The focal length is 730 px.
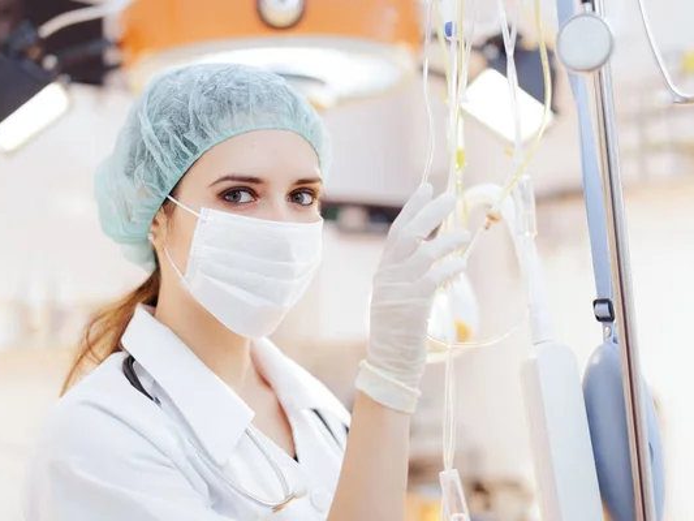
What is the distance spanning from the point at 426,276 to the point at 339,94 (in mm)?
811

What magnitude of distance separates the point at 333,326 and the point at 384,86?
4.81 feet

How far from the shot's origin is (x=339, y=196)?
118 inches

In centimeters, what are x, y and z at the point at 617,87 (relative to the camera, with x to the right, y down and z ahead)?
(85, -54, 230)

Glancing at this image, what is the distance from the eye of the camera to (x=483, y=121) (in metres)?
1.17

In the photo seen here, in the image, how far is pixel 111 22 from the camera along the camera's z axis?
97.7 inches

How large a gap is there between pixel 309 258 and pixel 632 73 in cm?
167

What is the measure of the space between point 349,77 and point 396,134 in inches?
78.8

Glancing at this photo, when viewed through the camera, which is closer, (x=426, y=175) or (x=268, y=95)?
(x=426, y=175)

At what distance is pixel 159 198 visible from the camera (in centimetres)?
109

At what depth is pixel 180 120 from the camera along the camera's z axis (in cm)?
107

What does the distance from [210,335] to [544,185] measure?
75.1 inches

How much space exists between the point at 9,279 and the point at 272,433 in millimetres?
1338

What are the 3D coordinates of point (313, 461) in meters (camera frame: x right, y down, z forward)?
(-0.05, 0.31, 1.13)

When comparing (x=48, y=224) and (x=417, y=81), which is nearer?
(x=48, y=224)

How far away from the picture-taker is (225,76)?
109 centimetres

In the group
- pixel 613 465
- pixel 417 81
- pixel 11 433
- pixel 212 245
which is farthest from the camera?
pixel 417 81

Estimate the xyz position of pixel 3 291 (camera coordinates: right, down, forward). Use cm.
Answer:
(-101, 9, 213)

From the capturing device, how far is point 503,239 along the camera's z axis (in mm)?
3023

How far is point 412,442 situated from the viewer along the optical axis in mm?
2876

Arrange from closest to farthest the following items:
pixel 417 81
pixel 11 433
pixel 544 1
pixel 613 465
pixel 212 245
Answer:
1. pixel 613 465
2. pixel 212 245
3. pixel 544 1
4. pixel 11 433
5. pixel 417 81

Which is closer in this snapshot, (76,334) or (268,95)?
(268,95)

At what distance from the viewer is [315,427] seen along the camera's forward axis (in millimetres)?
1201
